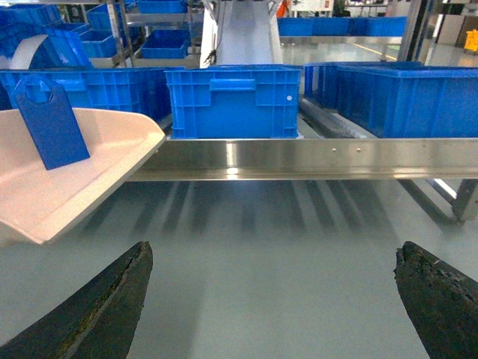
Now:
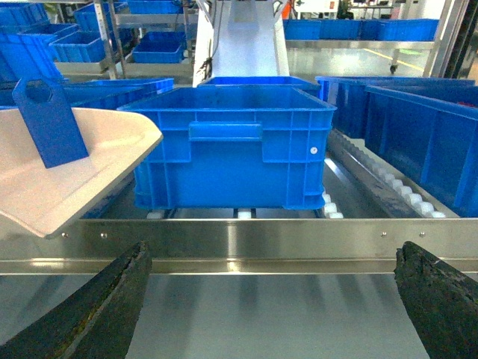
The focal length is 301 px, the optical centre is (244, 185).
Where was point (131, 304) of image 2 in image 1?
on the gripper
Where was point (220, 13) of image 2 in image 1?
[223, 11]
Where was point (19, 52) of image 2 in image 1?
[56, 45]
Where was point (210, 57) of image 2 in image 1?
[214, 49]
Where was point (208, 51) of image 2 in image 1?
[213, 44]
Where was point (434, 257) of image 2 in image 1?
on the gripper
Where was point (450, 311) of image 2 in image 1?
on the gripper
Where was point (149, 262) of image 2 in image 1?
on the gripper
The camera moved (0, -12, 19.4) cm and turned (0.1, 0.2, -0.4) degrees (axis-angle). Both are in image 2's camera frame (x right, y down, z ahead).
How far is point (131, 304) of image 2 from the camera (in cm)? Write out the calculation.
Match in image 1: it moves with the camera, so can't triangulate
Depth by eye: about 8.5 cm
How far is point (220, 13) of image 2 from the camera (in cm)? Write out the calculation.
Match in image 1: (223, 11)
Lens distortion: small
With the camera's turn undone = (223, 11) rotated by (-0.1, -0.2, 0.4) degrees = (223, 12)
Parallax in x = 223 - 220 = 3 px, too small to triangulate
Depth by eye: about 139.3 cm
